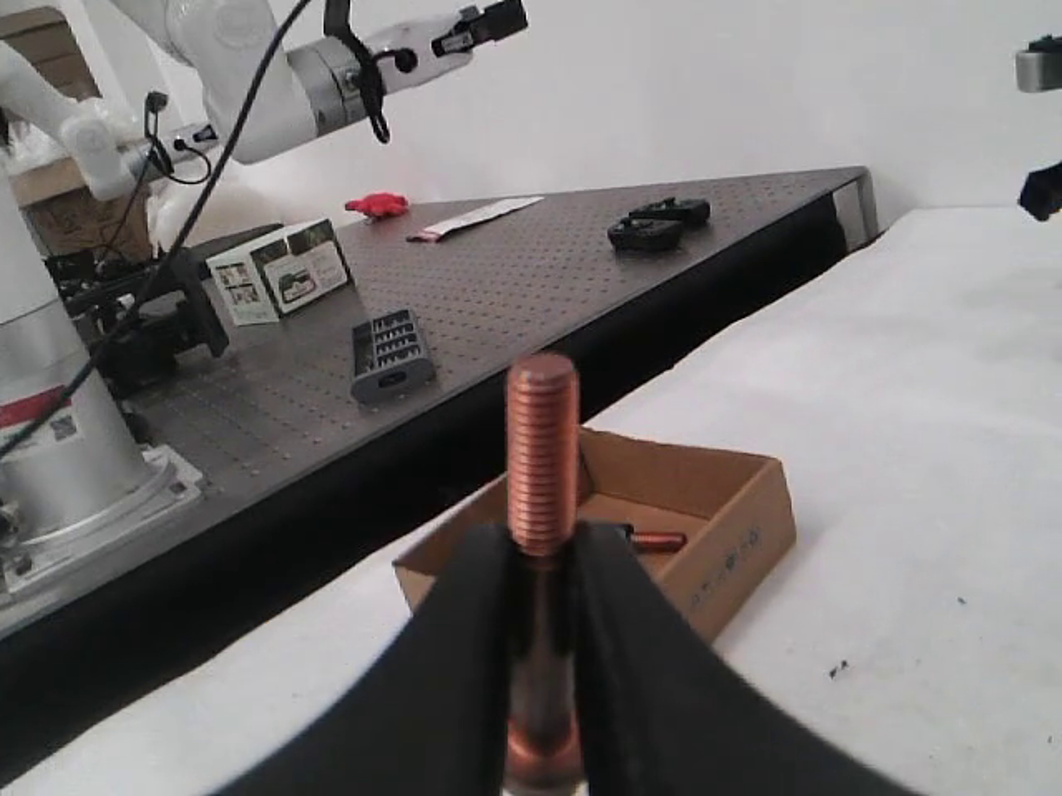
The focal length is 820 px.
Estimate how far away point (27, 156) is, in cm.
249.4
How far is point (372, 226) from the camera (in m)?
1.656
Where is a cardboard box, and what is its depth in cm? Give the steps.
Location: (274, 274)
Opposite edges: (223, 298), (340, 248)
Apparent size = sqrt((340 - 223)**2 + (298 - 248)**2) = 127 px
Physical size ~ 16.8 cm
Depth = focal length * physical size / apparent size = 820 * 16.8 / 127 = 108.5 cm
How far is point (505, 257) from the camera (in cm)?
102.6
